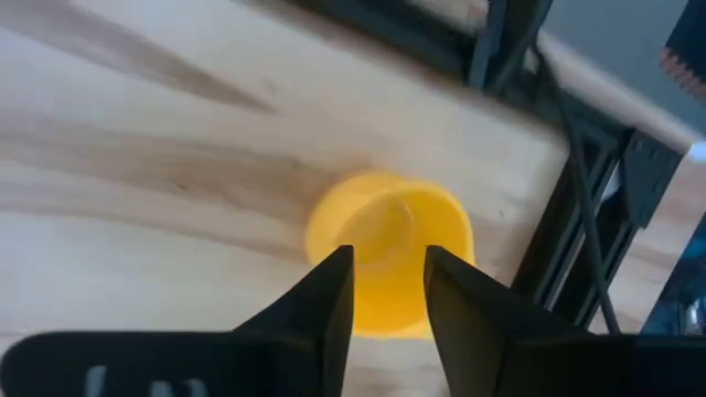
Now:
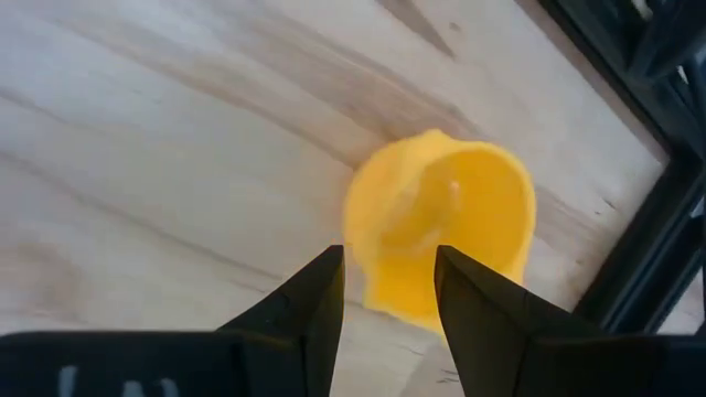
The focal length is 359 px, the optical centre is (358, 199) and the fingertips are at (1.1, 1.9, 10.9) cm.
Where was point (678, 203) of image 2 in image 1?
[584, 187]
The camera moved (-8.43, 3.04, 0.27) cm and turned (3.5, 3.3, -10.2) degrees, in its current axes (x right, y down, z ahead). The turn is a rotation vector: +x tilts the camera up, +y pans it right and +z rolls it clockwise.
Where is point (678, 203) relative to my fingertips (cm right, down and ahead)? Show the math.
Match in image 1: (584, 187)
Lens distortion: small
Corrected for the turn = (584, 187) rotated by (-3.5, -3.3, 10.2) degrees = (554, 246)
Shift in x = 554 - 678 = -124 px
Pixels from centre = 554 - 358 = 196 px
Depth = (focal length * move right - pixels from centre * move ahead) / shift = (359 * (-8.43) - 196 * 0.27) / (-124) = (-3026.37 - 52.92) / (-124) = -3079.29 / (-124) = 24.8 cm
Right of the camera ≈ 22.5 cm
Down from the camera ≈ 0.2 cm
Offset = (right, down, depth) - fingertips = (22.5, 0.2, 24.8) - (1.1, 1.9, 10.9) = (21.4, -1.7, 13.9) cm
Between the fingers? no
